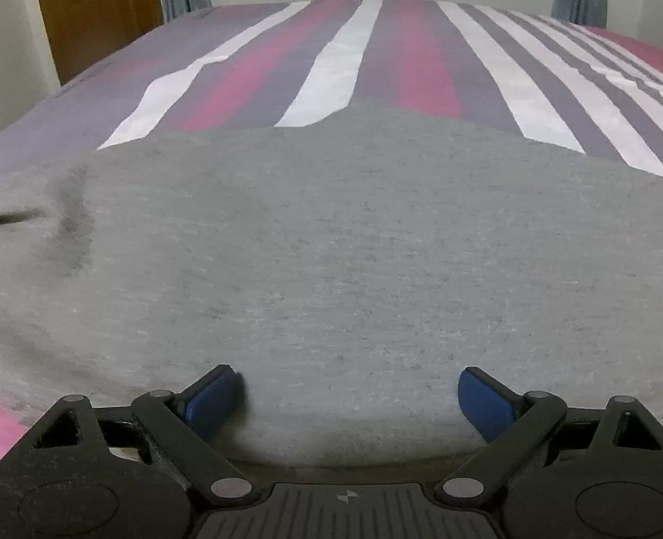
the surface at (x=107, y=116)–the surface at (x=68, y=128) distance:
5 cm
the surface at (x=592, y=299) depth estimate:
16 cm
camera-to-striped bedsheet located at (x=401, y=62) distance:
42 cm
